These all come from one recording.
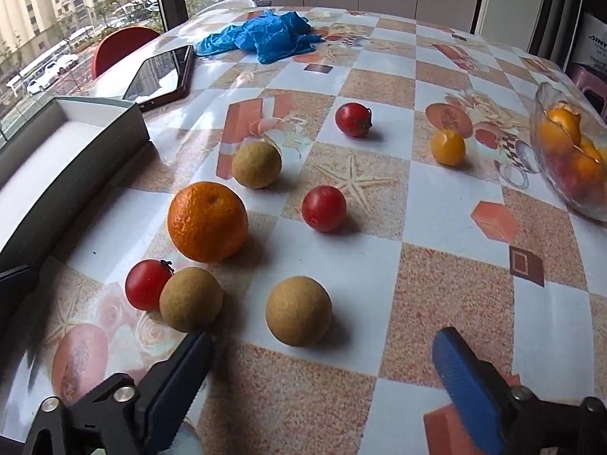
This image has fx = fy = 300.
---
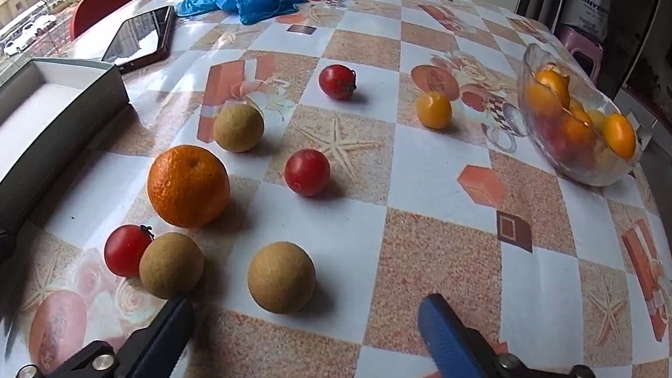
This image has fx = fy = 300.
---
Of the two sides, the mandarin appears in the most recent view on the left.
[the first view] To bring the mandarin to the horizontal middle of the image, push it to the right.
